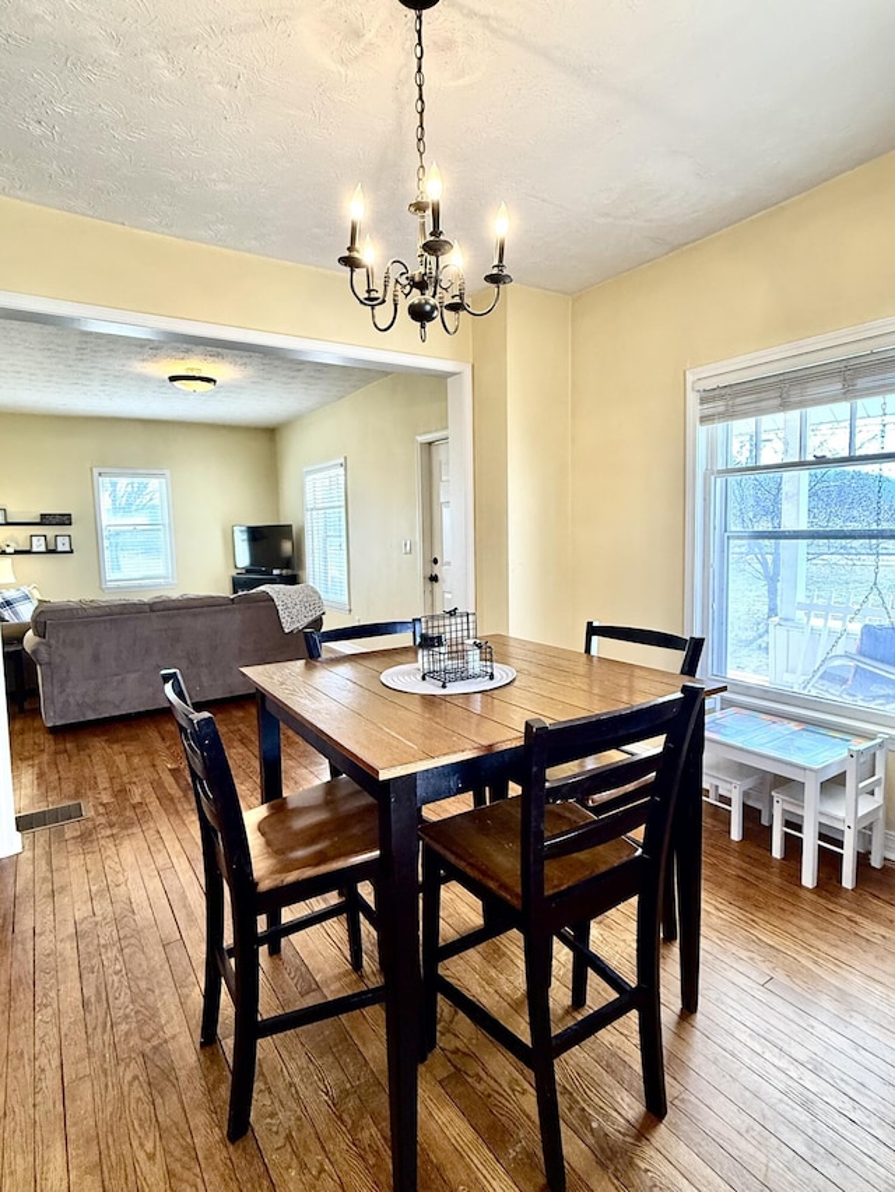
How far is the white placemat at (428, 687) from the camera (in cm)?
182.6
